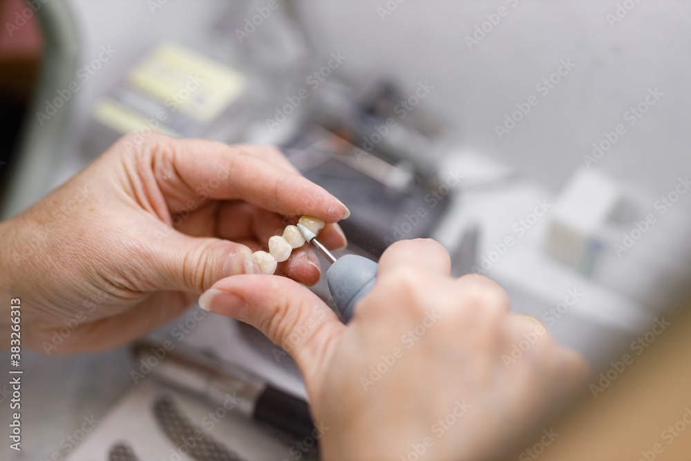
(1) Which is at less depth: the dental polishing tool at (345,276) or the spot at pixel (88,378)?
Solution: dental polishing tool at (345,276)
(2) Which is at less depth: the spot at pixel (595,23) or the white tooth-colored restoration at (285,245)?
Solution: white tooth-colored restoration at (285,245)
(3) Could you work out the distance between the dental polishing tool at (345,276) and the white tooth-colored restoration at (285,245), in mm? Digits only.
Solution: 37
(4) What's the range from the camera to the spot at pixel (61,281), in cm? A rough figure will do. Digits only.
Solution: 25
